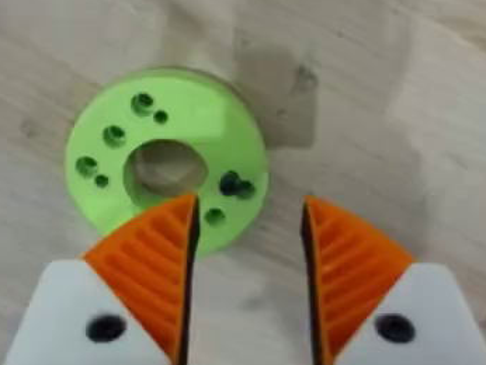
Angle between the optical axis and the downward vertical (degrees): 26°
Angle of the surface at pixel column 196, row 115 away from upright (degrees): 86°
